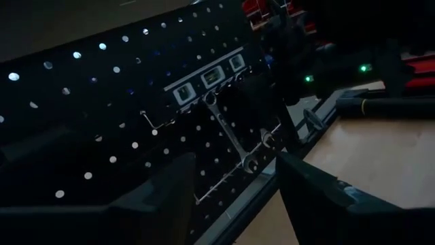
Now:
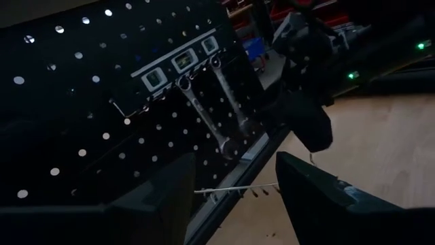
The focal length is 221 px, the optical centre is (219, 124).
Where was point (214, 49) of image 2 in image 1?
[240, 66]
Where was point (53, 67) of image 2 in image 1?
[93, 80]
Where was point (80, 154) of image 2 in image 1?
[111, 160]
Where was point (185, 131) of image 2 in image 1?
[207, 144]
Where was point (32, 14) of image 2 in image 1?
[81, 33]
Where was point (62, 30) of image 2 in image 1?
[104, 47]
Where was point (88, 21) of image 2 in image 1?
[127, 39]
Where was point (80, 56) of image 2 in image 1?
[118, 70]
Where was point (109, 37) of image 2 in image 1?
[144, 53]
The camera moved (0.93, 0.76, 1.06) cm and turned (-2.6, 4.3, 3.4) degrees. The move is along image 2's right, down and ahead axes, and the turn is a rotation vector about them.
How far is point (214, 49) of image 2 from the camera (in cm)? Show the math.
In image 1: (240, 66)
Lens distortion: small
Corrected for the turn = (240, 66) rotated by (2.6, -4.3, -3.4) degrees = (220, 55)
Shift in x = 220 - 214 = 6 px, too small to triangulate
Depth by eye: about 36.2 cm
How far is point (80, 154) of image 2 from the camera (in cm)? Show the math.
In image 1: (111, 160)
Lens distortion: small
Corrected for the turn = (111, 160) rotated by (2.6, -4.3, -3.4) degrees = (93, 158)
Shift in x = 93 - 80 = 13 px
Pixels from centre = 93 - 219 = -126 px
Depth = (focal length * move right - pixels from centre * move ahead) / shift = (221 * 0.93 - (-126) * 1.06) / 13 = (205.53 - (-133.56)) / 13 = 339.09 / 13 = 26.1 cm
